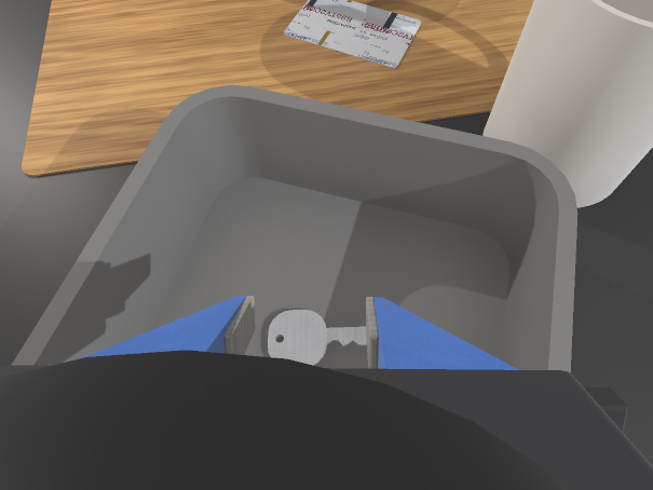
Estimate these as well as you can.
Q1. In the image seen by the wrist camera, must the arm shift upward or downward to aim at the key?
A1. down

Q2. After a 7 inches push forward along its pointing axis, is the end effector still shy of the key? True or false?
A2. false

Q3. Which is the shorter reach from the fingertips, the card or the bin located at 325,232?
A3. the bin

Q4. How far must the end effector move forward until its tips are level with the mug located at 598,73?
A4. 3 inches

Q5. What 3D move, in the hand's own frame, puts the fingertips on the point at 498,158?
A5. 3 inches to the right, 1 inch up and 4 inches forward

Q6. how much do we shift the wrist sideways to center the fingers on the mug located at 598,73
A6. 4 inches to the right

